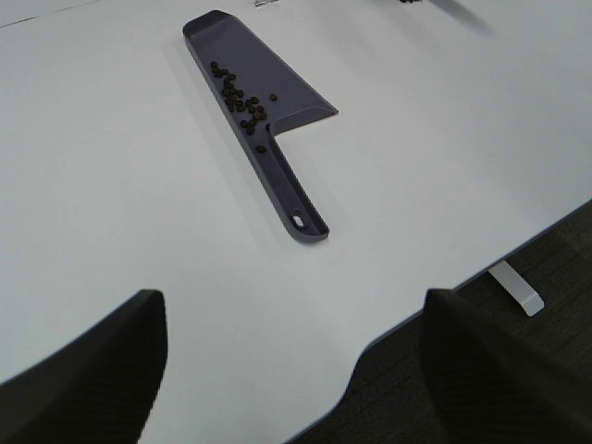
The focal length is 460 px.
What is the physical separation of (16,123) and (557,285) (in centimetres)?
115.7

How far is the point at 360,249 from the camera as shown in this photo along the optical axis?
1.333 feet

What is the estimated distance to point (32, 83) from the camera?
1.758 ft

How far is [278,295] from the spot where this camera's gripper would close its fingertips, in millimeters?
268

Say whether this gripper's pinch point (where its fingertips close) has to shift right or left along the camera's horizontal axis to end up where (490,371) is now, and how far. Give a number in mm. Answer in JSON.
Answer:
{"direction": "right", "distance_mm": 36}

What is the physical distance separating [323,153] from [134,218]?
197 mm

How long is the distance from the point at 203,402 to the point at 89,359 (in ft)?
0.93

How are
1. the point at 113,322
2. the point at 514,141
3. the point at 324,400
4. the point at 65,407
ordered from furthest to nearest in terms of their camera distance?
the point at 514,141 → the point at 324,400 → the point at 113,322 → the point at 65,407

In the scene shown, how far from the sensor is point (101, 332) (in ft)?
0.30

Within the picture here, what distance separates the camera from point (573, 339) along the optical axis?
1.05 meters

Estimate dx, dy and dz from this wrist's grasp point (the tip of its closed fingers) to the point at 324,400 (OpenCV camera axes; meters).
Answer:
(0.022, 0.113, 0.212)

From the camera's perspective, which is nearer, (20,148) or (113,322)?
(113,322)

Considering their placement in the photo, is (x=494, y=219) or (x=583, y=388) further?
(x=494, y=219)

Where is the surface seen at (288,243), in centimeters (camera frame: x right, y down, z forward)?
(-0.6, 3.8, 41.3)

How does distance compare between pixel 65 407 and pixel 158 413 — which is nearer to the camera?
pixel 65 407

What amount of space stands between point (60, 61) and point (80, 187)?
0.20 meters

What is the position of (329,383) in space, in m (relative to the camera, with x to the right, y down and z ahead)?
(0.026, 0.135, 0.340)

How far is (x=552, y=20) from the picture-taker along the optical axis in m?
0.60

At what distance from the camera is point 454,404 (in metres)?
0.10

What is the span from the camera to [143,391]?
104mm

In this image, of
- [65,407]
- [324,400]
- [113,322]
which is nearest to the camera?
[65,407]

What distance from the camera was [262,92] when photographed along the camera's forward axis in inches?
20.64

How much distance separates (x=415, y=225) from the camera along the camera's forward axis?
421 millimetres

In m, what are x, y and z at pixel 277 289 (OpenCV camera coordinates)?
(-0.015, 0.074, 0.389)

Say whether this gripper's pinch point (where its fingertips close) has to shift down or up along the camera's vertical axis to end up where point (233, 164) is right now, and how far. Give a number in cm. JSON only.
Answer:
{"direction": "up", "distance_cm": 7.0}

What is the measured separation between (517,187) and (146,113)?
0.39 m

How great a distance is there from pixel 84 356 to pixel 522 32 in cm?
64.9
